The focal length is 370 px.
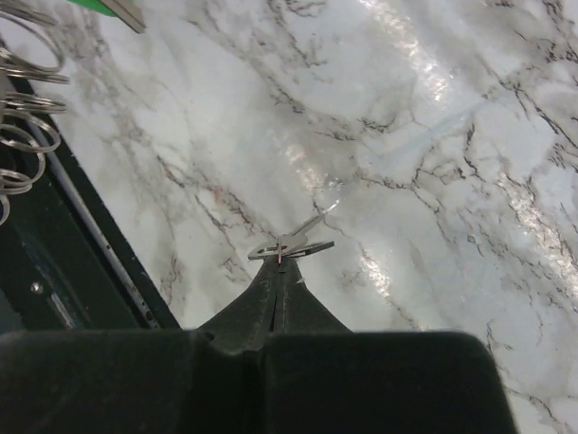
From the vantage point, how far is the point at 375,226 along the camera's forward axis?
22.2 cm

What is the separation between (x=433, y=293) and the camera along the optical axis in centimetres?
21.8

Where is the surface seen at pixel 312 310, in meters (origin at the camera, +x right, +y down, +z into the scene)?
(0.006, 0.023, 0.091)

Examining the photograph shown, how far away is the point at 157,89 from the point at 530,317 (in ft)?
0.894

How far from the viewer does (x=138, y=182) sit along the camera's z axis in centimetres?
27.8

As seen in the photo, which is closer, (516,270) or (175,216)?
(516,270)

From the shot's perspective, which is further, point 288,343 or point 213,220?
point 213,220

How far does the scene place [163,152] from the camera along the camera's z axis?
0.265m

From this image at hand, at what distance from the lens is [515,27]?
0.589 feet

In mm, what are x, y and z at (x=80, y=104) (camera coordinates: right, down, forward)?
(-159, -86, 284)

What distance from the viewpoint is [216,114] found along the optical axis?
0.245 m

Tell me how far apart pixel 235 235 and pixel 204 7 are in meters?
0.148

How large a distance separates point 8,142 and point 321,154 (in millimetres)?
271

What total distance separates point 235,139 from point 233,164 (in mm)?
16

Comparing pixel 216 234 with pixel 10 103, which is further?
pixel 10 103

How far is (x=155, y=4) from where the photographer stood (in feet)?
0.807

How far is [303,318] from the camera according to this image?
85mm

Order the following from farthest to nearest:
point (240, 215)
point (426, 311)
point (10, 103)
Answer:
point (10, 103)
point (240, 215)
point (426, 311)

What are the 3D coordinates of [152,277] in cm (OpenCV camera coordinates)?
(-10.7, 4.7, 29.1)

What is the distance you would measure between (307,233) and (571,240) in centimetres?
14.4

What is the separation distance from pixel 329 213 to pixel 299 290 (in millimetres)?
129

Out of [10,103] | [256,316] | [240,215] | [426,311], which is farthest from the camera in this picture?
[10,103]

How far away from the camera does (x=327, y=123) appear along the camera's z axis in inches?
8.70
